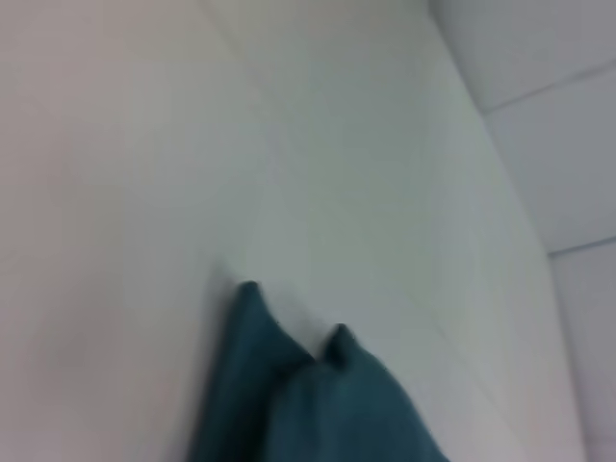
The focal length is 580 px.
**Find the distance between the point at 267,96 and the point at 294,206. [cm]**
7.5 cm

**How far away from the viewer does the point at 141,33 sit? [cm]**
28.4 cm

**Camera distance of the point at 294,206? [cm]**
36.7 cm

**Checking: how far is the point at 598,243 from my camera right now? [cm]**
117.5 cm

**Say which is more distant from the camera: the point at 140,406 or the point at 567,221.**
The point at 567,221

